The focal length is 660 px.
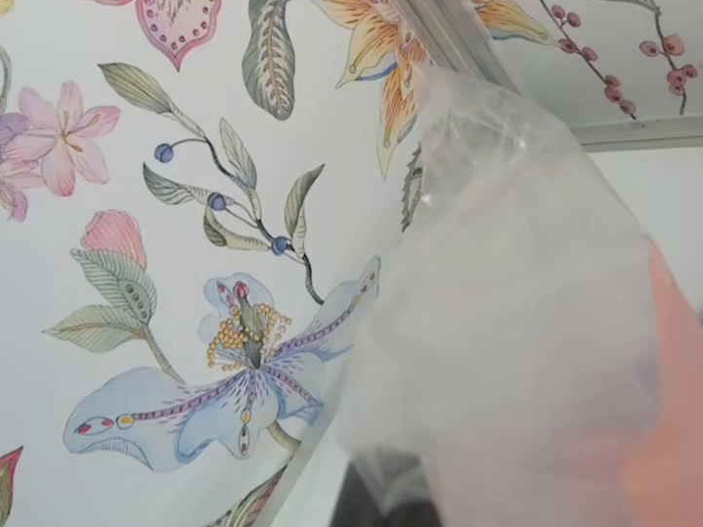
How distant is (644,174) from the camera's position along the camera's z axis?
0.411m

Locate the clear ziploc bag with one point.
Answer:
(557,365)

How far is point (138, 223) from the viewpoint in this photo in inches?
17.00

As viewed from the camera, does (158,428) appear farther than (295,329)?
No

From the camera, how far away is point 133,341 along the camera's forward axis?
1.433ft

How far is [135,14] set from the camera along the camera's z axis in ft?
1.368

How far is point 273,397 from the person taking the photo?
49.7cm

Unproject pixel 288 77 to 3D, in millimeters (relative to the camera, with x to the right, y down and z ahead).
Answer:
(-47, -133, 485)

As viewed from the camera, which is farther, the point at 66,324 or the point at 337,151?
the point at 337,151

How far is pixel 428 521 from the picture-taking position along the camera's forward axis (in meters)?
0.086

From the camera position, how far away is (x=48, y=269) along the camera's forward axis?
1.329 feet

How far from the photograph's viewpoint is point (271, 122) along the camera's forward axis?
480 millimetres

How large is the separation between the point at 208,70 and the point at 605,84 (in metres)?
0.313

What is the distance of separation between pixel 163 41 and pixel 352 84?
15.4 cm

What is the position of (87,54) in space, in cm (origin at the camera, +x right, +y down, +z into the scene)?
(-16.4, -12.3, 40.4)

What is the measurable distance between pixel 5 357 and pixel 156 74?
0.178m

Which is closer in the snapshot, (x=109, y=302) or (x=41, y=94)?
(x=41, y=94)

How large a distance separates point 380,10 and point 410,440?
1.539ft
